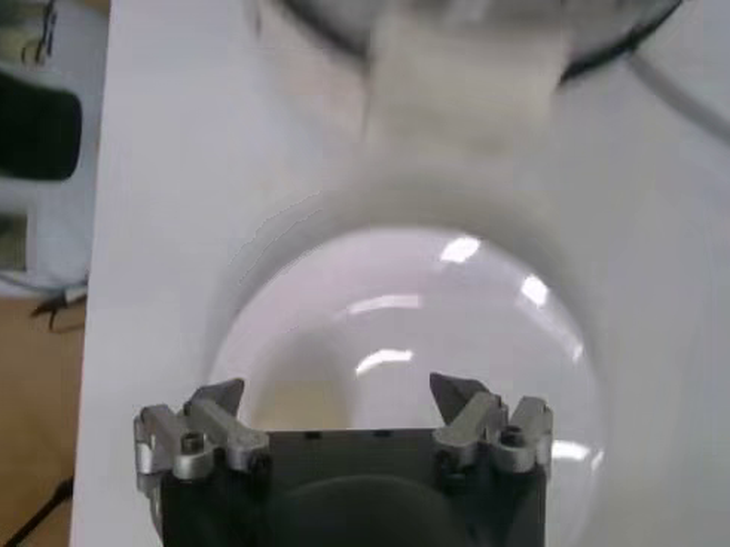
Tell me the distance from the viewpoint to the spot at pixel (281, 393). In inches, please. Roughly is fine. 15 in
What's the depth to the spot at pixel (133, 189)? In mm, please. 388 mm
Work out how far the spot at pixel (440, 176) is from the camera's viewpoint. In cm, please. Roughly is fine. 42 cm
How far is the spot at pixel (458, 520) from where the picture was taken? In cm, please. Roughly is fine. 13 cm
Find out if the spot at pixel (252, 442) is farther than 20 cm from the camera no
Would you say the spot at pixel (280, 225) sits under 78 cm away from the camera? yes
